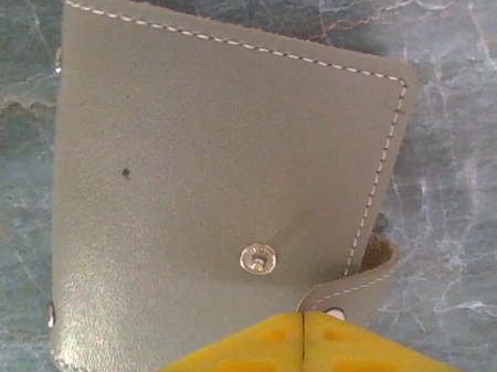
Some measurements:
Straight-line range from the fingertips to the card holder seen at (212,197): 4 cm.
